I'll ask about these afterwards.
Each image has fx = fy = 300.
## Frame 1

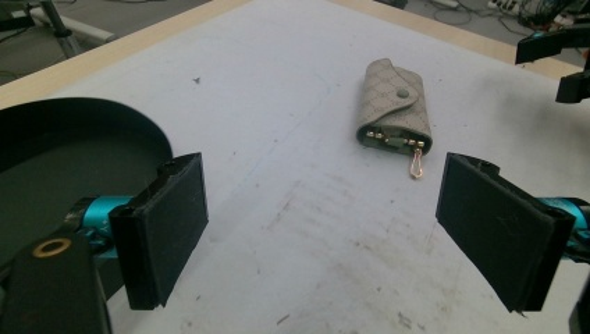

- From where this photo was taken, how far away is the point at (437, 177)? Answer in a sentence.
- Looking through the camera, the point at (437, 177) is about 0.253 m away.
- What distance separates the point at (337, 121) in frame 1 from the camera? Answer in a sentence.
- The point at (337, 121) in frame 1 lies at roughly 0.287 m from the camera.
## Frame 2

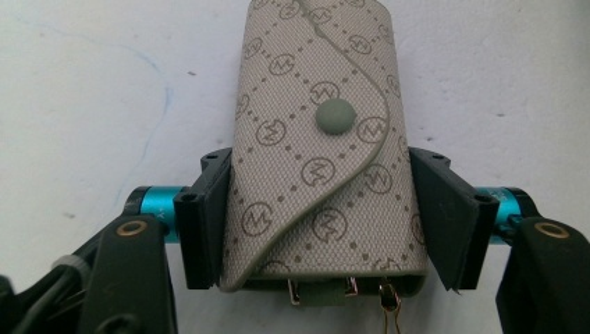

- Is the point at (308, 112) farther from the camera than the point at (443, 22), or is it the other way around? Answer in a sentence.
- In this photo, of the point at (308, 112) and the point at (443, 22), the more distant one is the point at (443, 22).
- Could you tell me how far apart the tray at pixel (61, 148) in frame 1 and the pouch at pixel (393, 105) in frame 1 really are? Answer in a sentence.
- The distance from the tray at pixel (61, 148) in frame 1 to the pouch at pixel (393, 105) in frame 1 is 0.267 m.
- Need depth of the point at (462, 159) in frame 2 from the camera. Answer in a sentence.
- The camera sees the point at (462, 159) in frame 2 at a depth of 0.115 m.
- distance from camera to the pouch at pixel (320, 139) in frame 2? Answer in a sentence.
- In camera coordinates, the pouch at pixel (320, 139) in frame 2 has a depth of 0.072 m.
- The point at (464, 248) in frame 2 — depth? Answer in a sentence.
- The depth of the point at (464, 248) in frame 2 is 0.063 m.
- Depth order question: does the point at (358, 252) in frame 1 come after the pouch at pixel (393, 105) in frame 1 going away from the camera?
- No
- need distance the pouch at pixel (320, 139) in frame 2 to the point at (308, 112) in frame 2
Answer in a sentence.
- The 3D distance between the pouch at pixel (320, 139) in frame 2 and the point at (308, 112) in frame 2 comes to 0.009 m.
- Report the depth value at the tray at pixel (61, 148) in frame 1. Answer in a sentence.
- The photo places the tray at pixel (61, 148) in frame 1 at a depth of 0.227 m.
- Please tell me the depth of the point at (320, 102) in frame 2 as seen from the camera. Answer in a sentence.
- The distance between the lens and the point at (320, 102) in frame 2 is 0.077 m.
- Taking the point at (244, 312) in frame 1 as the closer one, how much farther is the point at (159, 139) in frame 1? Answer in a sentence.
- Relative to the point at (244, 312) in frame 1, the point at (159, 139) in frame 1 is further back by 0.051 m.
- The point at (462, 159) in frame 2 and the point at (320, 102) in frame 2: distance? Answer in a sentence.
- The direct distance between the point at (462, 159) in frame 2 and the point at (320, 102) in frame 2 works out to 0.071 m.
